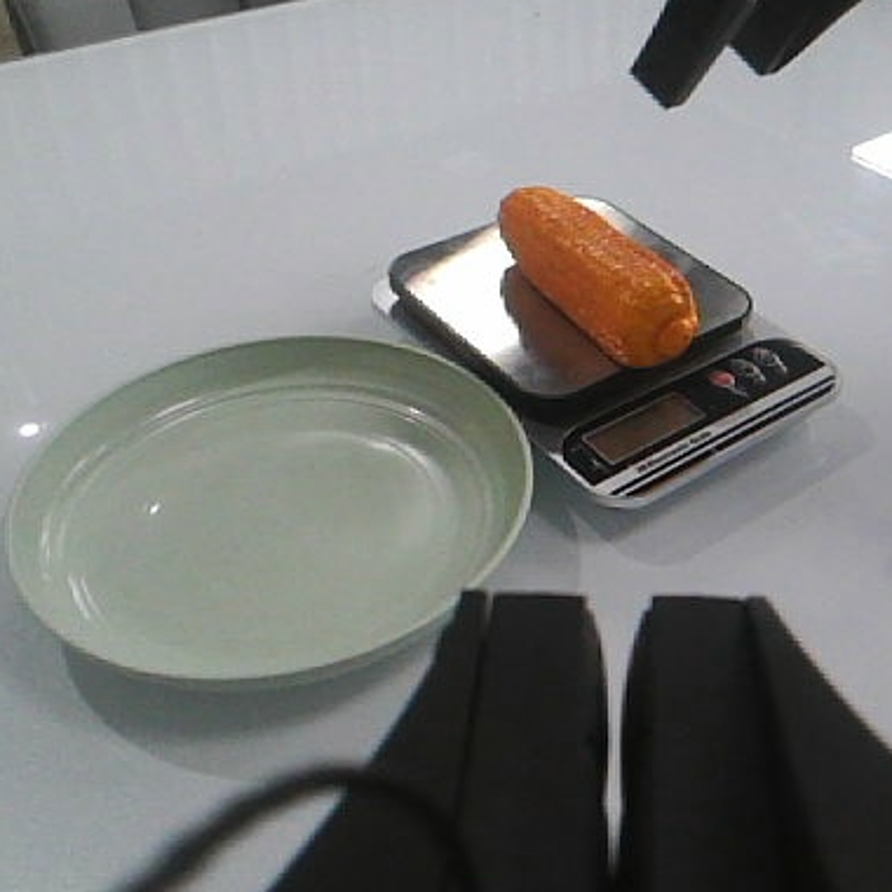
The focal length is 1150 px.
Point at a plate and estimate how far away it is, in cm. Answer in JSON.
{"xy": [273, 508], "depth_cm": 47.3}
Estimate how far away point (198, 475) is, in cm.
48.5
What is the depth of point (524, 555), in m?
0.467
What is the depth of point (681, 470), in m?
0.474
